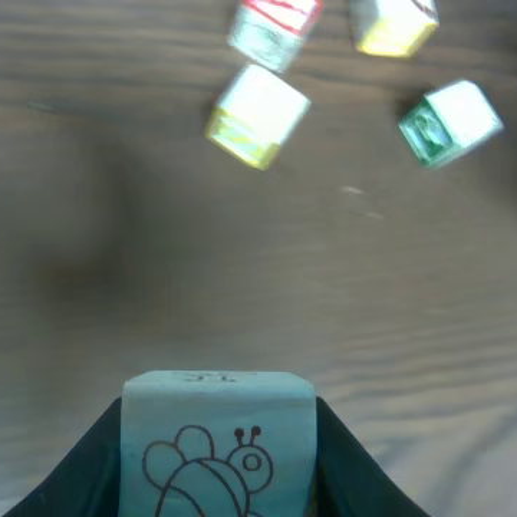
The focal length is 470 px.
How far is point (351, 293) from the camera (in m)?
0.236
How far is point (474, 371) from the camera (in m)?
0.239
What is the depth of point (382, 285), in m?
0.241
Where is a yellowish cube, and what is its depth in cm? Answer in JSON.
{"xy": [394, 23], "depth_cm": 25.3}
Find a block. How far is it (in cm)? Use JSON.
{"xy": [219, 425], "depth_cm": 7.7}
